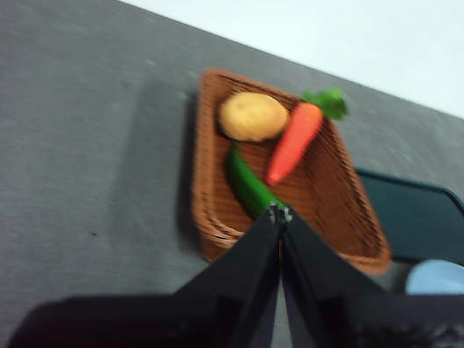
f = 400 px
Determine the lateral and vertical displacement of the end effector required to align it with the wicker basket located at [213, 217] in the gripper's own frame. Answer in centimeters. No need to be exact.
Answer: 5 to the left, 10 down
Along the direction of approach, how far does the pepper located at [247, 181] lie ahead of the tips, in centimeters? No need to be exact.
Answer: 26
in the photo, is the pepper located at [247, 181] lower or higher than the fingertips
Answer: higher
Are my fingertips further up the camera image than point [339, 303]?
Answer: yes
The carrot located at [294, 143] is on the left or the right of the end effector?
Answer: right
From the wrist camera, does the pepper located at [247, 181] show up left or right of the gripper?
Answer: left
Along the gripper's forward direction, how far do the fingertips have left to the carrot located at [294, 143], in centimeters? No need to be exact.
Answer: 34
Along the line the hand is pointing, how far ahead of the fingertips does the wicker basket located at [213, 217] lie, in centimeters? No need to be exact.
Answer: 17
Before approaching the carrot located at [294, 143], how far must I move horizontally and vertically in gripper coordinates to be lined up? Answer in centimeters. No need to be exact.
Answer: 2 to the right, 10 down
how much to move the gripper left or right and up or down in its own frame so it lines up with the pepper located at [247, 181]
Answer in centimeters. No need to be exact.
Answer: 3 to the left, 12 down
